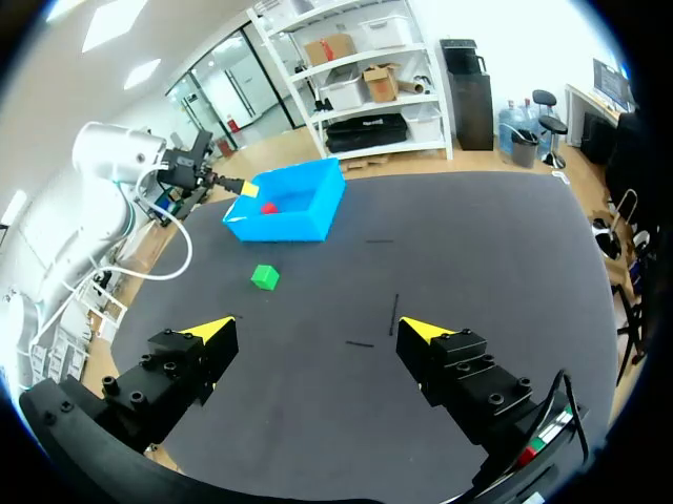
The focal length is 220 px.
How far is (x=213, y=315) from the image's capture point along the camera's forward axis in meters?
0.374

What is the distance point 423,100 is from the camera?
1.234m

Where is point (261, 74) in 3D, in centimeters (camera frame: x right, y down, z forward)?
(-103.9, -282.0, 276.6)

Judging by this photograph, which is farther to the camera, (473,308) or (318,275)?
(318,275)

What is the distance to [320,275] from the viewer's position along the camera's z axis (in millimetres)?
348

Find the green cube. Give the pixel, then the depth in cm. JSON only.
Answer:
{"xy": [265, 277], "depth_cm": 34.8}

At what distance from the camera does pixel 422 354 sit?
0.261 feet

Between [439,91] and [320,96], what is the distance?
108.0 centimetres

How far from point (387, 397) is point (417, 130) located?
178.9 cm

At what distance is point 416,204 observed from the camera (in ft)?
1.199

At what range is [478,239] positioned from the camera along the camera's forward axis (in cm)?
27.1

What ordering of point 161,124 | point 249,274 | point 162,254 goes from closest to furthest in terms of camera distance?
point 249,274
point 162,254
point 161,124

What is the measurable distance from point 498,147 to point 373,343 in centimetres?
210.7

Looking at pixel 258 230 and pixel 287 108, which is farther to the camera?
pixel 287 108

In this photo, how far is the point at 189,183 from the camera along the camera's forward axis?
32.4 cm

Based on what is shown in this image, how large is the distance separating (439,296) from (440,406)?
0.453ft

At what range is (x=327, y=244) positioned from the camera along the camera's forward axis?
1.266 feet

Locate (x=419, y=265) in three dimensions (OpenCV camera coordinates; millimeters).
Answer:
(132, 29, 290)
